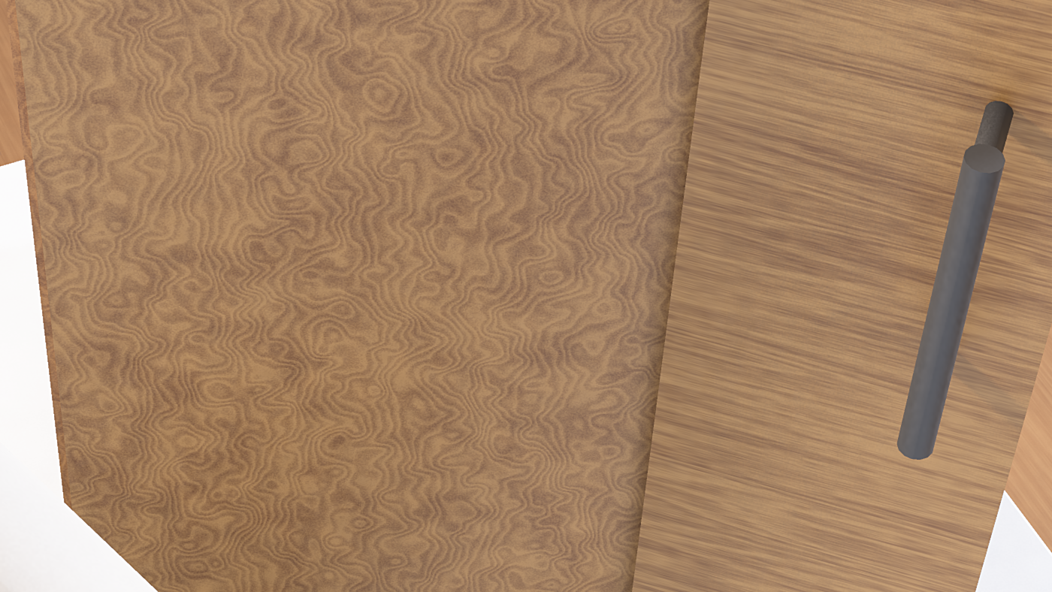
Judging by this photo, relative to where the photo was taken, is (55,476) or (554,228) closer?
(554,228)

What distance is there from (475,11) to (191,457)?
0.210 m

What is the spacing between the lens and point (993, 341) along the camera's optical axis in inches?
32.33

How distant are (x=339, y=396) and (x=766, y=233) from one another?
15.4cm

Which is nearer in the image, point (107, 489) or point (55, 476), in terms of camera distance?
point (107, 489)

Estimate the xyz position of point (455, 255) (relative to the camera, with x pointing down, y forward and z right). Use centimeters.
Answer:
(-1.2, 83.9, -2.1)

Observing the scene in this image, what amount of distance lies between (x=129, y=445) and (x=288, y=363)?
65 mm

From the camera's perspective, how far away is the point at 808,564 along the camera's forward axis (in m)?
0.921

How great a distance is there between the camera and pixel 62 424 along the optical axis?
0.886 m

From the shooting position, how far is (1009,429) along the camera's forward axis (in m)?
0.846

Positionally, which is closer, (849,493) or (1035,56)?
(1035,56)

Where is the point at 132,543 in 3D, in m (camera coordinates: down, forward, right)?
(0.083, 0.934, -0.132)

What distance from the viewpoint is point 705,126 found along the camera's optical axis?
79.5 cm

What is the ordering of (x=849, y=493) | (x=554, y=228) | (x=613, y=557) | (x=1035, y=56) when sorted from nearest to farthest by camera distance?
(x=1035, y=56) < (x=554, y=228) < (x=849, y=493) < (x=613, y=557)

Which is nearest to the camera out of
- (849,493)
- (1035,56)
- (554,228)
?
(1035,56)

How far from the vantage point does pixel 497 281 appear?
84.9 cm

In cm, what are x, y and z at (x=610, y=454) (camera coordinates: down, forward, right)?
(5.2, 91.4, 2.8)

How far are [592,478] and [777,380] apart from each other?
9.0 cm

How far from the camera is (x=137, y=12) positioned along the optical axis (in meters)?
0.760

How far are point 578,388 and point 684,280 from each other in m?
0.065

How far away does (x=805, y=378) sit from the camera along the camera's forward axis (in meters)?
0.857

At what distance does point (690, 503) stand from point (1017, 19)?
243 mm

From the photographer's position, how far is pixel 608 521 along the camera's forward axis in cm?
94.0
